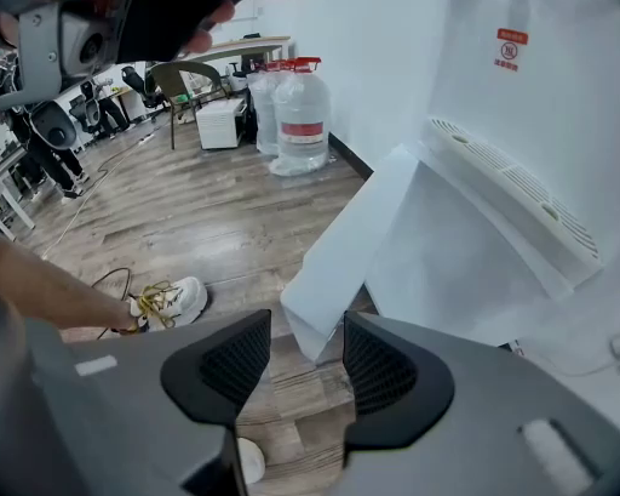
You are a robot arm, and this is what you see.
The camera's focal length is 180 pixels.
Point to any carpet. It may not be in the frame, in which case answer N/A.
N/A
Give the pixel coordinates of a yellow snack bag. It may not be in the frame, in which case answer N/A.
N/A
